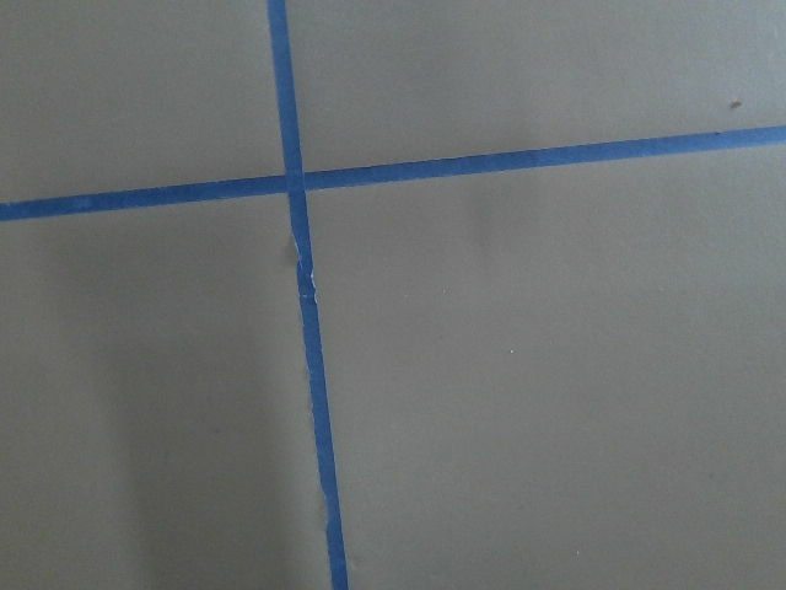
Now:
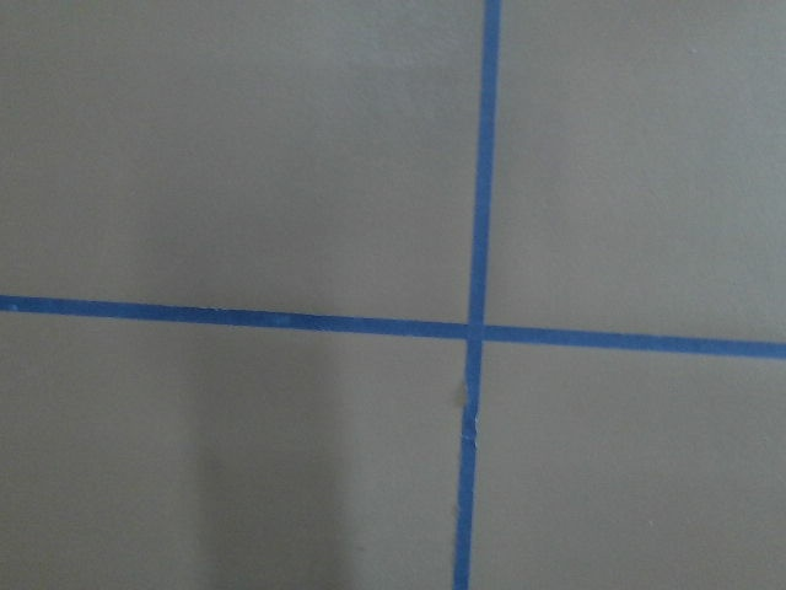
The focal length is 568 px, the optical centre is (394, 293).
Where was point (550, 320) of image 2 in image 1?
[373, 156]
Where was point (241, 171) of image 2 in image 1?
[4, 45]
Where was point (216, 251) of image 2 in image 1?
out of view
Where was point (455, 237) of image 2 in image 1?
[254, 82]
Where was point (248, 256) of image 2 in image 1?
[31, 139]
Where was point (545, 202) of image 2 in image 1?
[346, 27]
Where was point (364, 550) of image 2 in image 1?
[219, 431]
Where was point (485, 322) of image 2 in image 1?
[304, 170]
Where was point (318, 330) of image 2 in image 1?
[124, 207]
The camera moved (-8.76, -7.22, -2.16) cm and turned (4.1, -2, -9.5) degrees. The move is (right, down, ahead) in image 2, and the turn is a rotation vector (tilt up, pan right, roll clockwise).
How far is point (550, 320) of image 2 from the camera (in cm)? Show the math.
Match in image 1: (373, 156)
Lens distortion: small
Without the rotation = (373, 156) rotated by (-4.1, 2, 9.5) degrees = (412, 198)
Shift in x = 412 − 550 = -138 px
Pixels from centre = 412 − 394 = 18 px
Depth = (focal length × move right − pixels from centre × move ahead) / shift = (568 × (-8.76) − 18 × (-2.16)) / (-138) = (-4975.68 − (-38.88)) / (-138) = -4936.8 / (-138) = 35.8 cm
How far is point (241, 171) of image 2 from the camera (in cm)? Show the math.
Match in image 1: (4, 45)
Lens distortion: small
Without the rotation = (4, 45) rotated by (-4.1, 2, 9.5) degrees = (84, 41)
Shift in x = 84 − 241 = -157 px
Pixels from centre = 84 − 394 = -310 px
Depth = (focal length × move right − pixels from centre × move ahead) / shift = (568 × (-8.76) − (-310) × (-2.16)) / (-157) = (-4975.68 − 669.6) / (-157) = -5645.28 / (-157) = 36.0 cm
